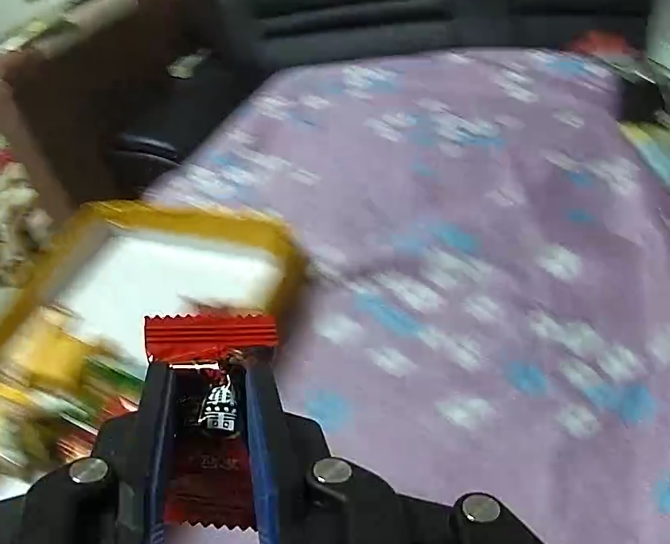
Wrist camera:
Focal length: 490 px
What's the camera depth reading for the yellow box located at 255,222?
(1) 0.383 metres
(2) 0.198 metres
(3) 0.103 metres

(1)

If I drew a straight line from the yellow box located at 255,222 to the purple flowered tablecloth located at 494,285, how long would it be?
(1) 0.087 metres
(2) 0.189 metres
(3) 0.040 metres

(2)

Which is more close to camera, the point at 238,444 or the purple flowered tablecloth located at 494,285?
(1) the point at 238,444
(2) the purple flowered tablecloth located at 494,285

(1)

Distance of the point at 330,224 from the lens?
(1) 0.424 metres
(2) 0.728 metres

(1)

